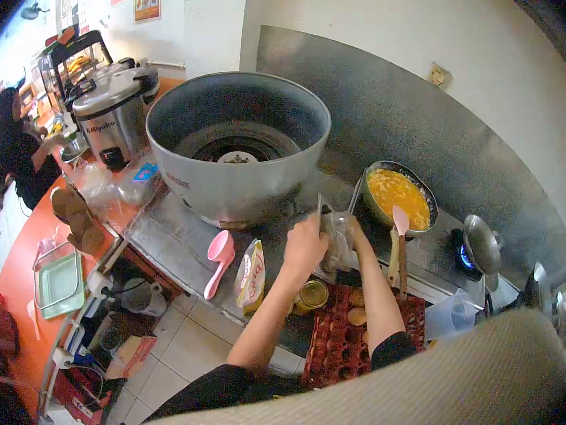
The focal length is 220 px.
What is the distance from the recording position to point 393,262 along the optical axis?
45.5cm

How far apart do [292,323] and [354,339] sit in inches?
6.59

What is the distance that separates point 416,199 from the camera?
0.661 m

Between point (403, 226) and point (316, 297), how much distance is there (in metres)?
0.295

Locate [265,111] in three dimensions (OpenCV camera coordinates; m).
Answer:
(-0.056, -0.329, 0.651)

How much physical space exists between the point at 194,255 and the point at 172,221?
155mm

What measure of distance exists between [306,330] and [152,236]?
0.563 m

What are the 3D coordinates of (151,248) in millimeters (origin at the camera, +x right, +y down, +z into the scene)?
(-431, 117, 613)

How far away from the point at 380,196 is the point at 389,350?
0.451 m

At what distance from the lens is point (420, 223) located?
599 millimetres

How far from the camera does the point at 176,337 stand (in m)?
1.164

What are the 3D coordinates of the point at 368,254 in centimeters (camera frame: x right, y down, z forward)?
(18.5, 9.2, 43.9)

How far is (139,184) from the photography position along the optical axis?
0.630 m

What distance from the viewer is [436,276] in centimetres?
58.8

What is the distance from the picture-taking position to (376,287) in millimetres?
382

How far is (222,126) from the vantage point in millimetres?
678

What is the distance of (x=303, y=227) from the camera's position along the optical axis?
0.394 m
